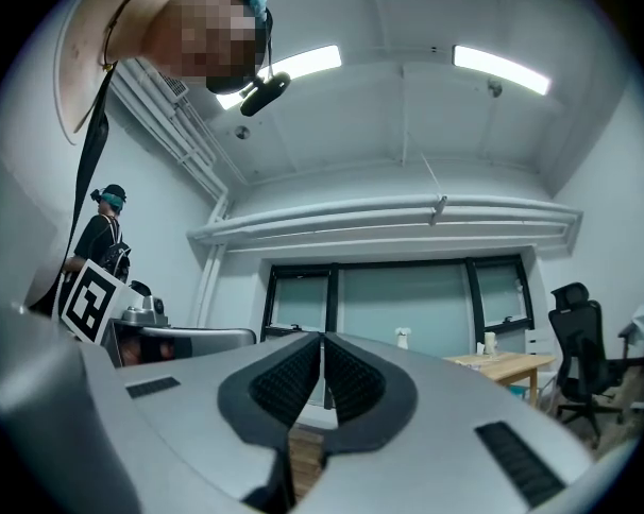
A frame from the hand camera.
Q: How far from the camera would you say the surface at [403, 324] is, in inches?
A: 59.6 in
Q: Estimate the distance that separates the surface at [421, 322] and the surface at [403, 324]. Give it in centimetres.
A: 19.8 cm
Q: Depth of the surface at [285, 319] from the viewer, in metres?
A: 1.879 m
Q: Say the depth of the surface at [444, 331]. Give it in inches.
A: 52.9 in
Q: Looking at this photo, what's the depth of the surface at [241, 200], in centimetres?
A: 240.9 cm
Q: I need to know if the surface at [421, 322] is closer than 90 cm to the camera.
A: no
